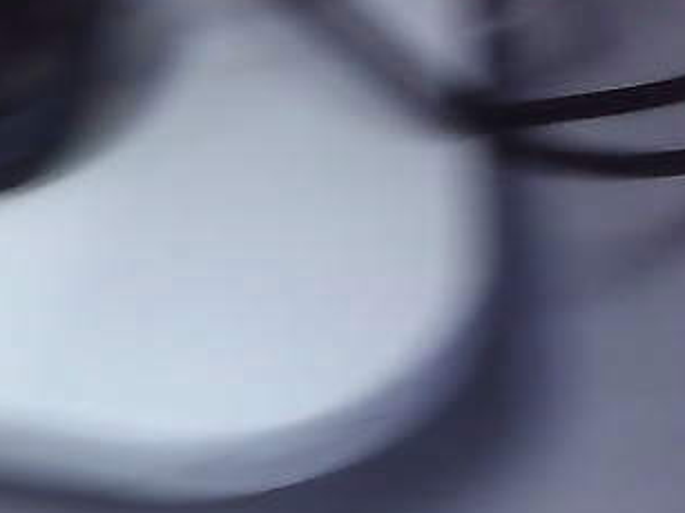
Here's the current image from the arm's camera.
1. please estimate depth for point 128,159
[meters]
Close to 0.22 m.
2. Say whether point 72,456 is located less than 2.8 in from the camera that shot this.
no
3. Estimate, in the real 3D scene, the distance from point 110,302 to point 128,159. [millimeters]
About 45 mm, straight-line.
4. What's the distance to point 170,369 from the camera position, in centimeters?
Maybe 18 cm.
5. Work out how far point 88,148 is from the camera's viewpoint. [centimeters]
I'd say 23 cm.
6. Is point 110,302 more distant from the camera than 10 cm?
yes
